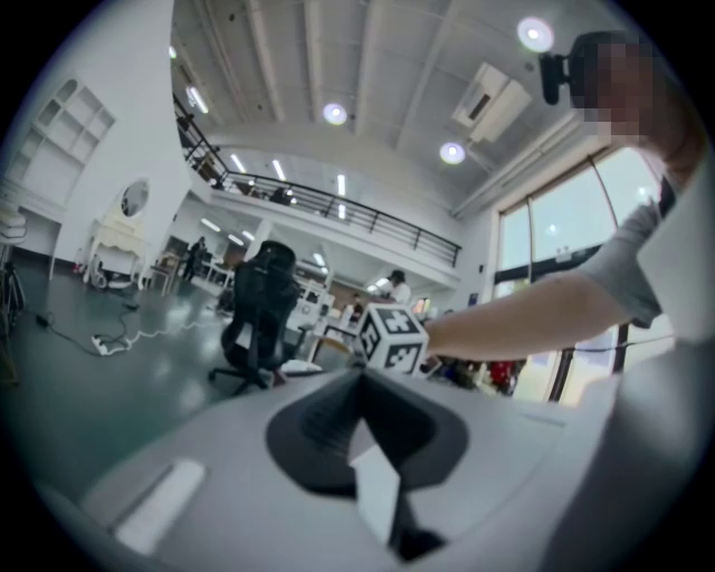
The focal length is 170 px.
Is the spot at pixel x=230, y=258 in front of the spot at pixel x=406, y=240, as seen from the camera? Nope.
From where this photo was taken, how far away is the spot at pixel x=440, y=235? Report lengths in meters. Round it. 4.5 m.
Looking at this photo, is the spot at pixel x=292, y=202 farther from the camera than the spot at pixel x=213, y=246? Nope.
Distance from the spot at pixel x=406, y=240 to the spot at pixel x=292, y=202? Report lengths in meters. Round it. 3.5 m.
